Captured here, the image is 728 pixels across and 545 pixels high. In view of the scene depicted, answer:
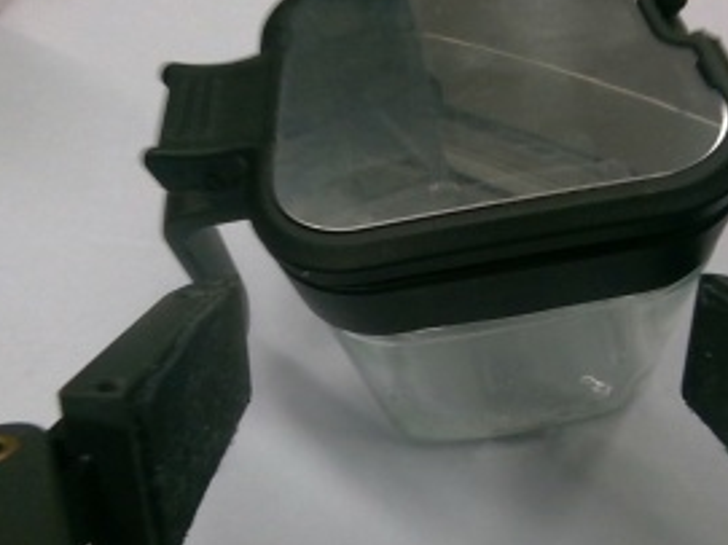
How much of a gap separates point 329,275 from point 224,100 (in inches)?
1.64

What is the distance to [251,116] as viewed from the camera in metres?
0.10

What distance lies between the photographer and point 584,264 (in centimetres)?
8.1

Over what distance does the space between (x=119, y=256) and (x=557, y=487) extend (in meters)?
0.17

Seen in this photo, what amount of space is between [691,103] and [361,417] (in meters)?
0.11

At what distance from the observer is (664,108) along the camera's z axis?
0.08 metres

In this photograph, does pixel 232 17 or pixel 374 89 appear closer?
pixel 374 89

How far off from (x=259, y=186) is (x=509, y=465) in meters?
0.09

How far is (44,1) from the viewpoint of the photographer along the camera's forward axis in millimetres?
337

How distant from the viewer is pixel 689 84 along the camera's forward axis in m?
0.08

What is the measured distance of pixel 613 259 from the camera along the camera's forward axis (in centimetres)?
8.0

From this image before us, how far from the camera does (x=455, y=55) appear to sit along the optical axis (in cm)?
10.0

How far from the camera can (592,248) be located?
8.0cm

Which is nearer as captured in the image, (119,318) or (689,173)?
(689,173)

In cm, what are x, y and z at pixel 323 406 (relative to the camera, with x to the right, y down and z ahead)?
(-1.1, 3.8, 16.4)

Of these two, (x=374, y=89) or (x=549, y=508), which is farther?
(x=549, y=508)

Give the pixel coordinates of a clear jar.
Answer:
(498, 213)

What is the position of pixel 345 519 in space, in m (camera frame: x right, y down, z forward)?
(-0.004, 0.062, 0.146)
